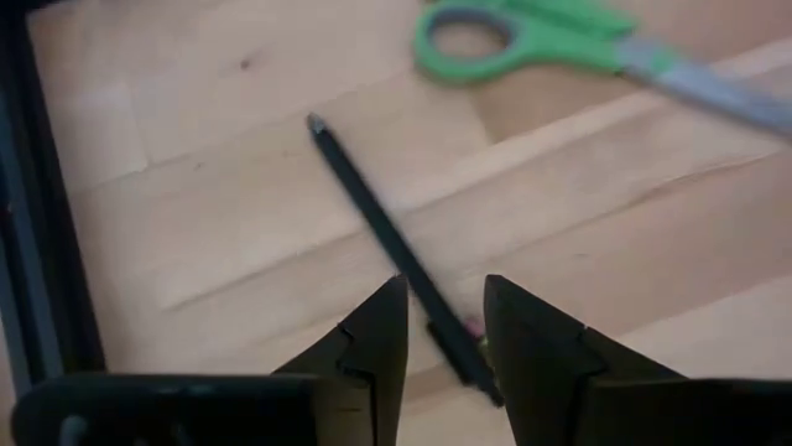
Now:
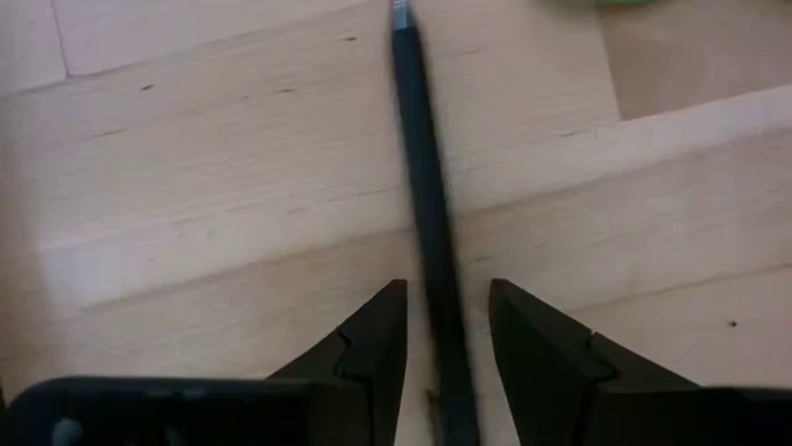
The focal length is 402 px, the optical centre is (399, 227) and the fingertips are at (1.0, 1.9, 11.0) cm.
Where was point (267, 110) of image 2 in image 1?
[276, 169]
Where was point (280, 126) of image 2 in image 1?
[284, 177]
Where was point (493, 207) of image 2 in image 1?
[416, 209]
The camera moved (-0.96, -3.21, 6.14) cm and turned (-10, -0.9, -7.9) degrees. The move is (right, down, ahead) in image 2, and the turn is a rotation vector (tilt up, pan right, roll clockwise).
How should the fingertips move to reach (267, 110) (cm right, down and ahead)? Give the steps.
Match in image 1: (276, 169)
Lens distortion: small
Without the rotation = (276, 169) rotated by (10, 0.9, 7.9) degrees = (292, 78)
Disparity in y = 78 − 110 = -32 px
Pixels from centre = 78 − 227 = -149 px
Depth = (focal length × move down − pixels from centre × move ahead) / disparity = (402 × (-3.21) − (-149) × 6.14) / (-32) = (-1290.42 − (-914.86)) / (-32) = -375.56 / (-32) = 11.7 cm
Right of the camera = (x − centre x) × depth / focal length = (267 − 399) × 11.7 / 402 = -3.8 cm
Down from the camera = (y − centre y) × depth / focal length = (110 − 227) × 11.7 / 402 = -3.4 cm
Offset = (right, down, depth) − fingertips = (-3.8, -3.4, 11.7) − (1.0, 1.9, 11.0) = (-4.8, -5.3, 0.7) cm
Between the fingers? no
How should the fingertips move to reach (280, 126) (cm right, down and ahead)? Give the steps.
Match in image 1: (284, 177)
Lens distortion: small
Without the rotation = (284, 177) rotated by (10, 0.9, 7.9) degrees = (299, 88)
Disparity in y = 88 − 126 = -38 px
Pixels from centre = 88 − 227 = -139 px
Depth = (focal length × move down − pixels from centre × move ahead) / disparity = (402 × (-3.21) − (-139) × 6.14) / (-38) = (-1290.42 − (-853.46)) / (-38) = -436.96 / (-38) = 11.5 cm
Right of the camera = (x − centre x) × depth / focal length = (280 − 399) × 11.5 / 402 = -3.4 cm
Down from the camera = (y − centre y) × depth / focal length = (126 − 227) × 11.5 / 402 = -2.9 cm
Offset = (right, down, depth) − fingertips = (-3.4, -2.9, 11.5) − (1.0, 1.9, 11.0) = (-4.4, -4.8, 0.5) cm
Between the fingers? no
